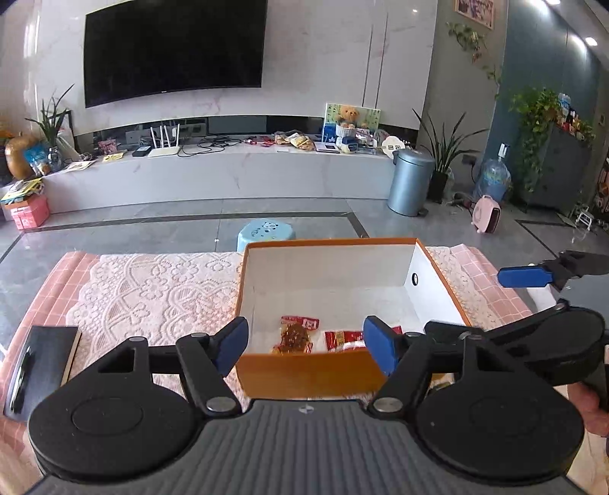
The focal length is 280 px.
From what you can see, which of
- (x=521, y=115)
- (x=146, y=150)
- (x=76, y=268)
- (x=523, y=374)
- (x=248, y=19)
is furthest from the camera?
(x=521, y=115)

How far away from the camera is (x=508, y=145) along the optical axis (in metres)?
1.814

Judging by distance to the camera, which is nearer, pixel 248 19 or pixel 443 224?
pixel 248 19

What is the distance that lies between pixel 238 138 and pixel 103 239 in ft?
3.537

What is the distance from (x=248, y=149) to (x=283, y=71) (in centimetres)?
55.1

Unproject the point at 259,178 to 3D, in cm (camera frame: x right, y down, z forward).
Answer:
(-28.7, -45.9, 165.1)

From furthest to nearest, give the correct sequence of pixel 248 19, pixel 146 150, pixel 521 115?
pixel 521 115 → pixel 146 150 → pixel 248 19

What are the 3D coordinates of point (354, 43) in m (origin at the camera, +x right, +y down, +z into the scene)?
(0.306, -1.339, 1.417)

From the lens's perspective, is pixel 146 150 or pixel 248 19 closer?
pixel 248 19

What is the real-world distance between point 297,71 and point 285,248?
1.543 meters

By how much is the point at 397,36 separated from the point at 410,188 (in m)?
1.065

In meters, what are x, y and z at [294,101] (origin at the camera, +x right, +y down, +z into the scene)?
(-0.081, -0.982, 1.626)

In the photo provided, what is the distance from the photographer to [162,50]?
45.89 inches

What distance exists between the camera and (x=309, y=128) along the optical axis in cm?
180.6

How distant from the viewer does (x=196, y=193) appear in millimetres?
1629

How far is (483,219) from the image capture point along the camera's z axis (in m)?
1.605

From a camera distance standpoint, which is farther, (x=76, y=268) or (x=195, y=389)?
(x=76, y=268)

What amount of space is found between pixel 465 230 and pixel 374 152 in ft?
2.598

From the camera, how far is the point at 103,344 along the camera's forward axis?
36.7 cm

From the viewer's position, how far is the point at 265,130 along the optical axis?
1.770 m

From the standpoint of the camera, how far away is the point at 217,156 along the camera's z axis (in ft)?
4.982

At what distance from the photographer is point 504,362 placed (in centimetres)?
6.9

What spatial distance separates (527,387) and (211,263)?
0.572m
